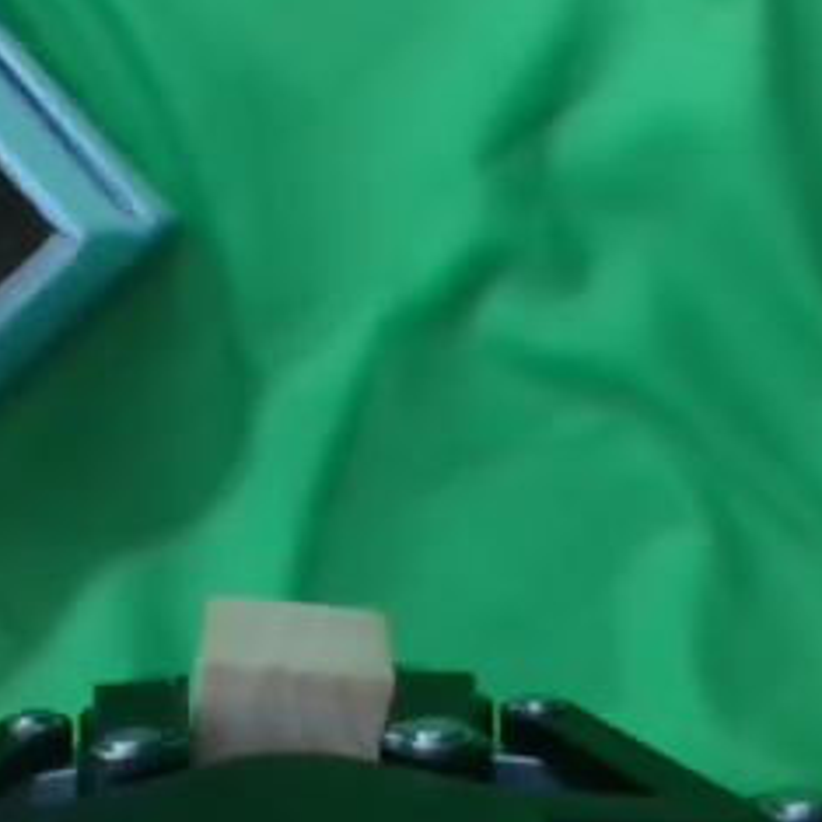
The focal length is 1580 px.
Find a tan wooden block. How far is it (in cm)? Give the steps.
Position in the image: (295, 659)
Opposite edges: (194, 680), (393, 680)
Apparent size = 393 - 194 = 199 px
True size ≈ 1.8 cm
Depth = focal length × true size / apparent size = 1580 × 1.8 / 199 = 14.3 cm
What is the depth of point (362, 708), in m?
0.14
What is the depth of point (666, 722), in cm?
38.9
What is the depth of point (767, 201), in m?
0.38
